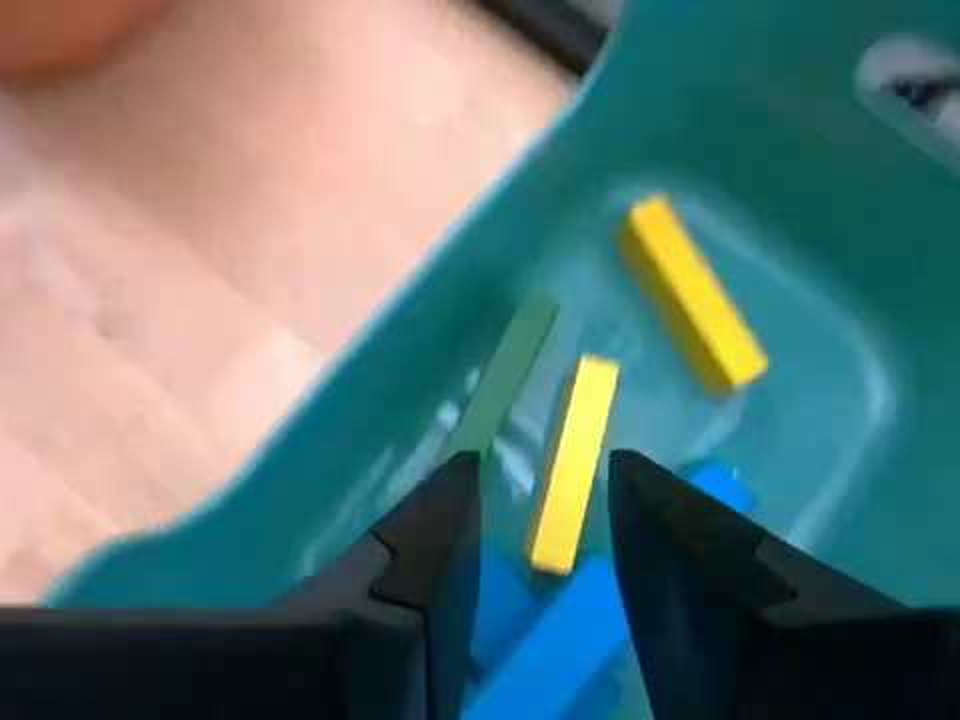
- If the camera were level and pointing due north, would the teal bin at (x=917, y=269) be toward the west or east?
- East
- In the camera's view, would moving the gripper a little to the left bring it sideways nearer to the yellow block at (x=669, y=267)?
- No
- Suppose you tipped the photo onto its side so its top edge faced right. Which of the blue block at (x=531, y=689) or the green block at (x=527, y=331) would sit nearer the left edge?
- The blue block
